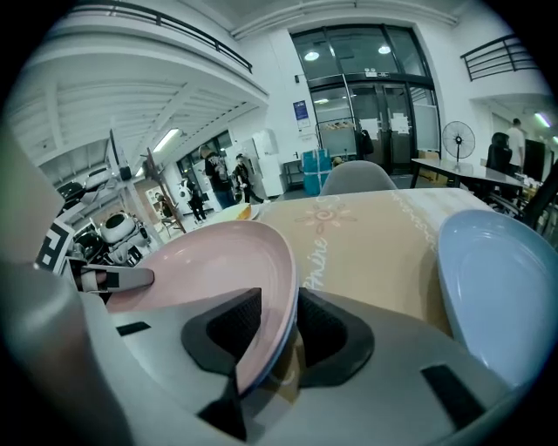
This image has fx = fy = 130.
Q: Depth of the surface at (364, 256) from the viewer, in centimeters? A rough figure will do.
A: Around 14cm.
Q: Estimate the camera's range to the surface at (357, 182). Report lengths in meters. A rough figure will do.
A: Around 0.54m.
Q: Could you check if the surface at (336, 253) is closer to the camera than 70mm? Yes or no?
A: No.
